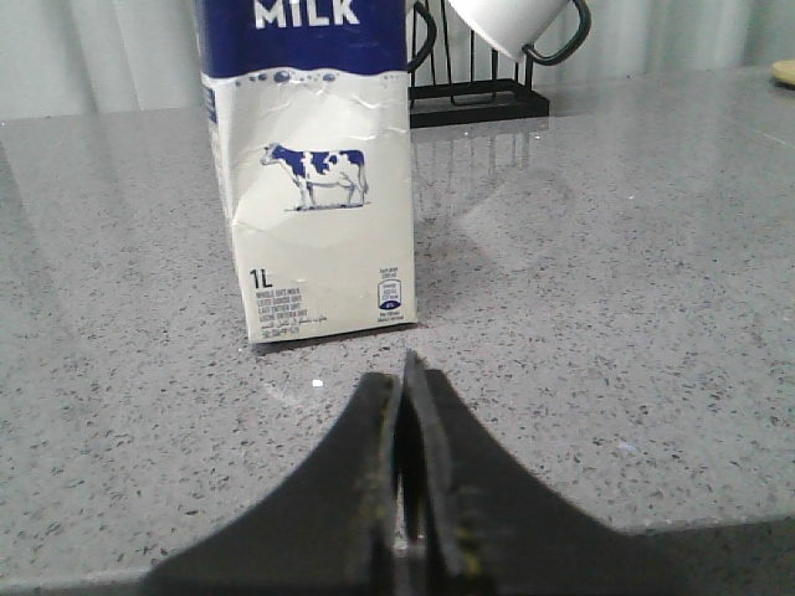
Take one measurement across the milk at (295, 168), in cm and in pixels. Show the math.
True span ≈ 7.4 cm
Opposite edges: (216, 171), (409, 164)
Apparent span = √((409 - 216)² + (171 - 164)²) = 193 px
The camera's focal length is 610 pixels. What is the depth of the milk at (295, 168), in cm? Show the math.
Distance from the camera = focal length × true span / apparent span = 610 × 7.4 / 193 = 23.4 cm
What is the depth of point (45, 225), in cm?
41.4
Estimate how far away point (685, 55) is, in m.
0.77
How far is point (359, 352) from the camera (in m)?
0.26
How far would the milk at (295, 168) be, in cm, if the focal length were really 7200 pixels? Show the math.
Distance from the camera = focal length × true span / apparent span = 7200 × 7.4 / 193 = 276.1 cm
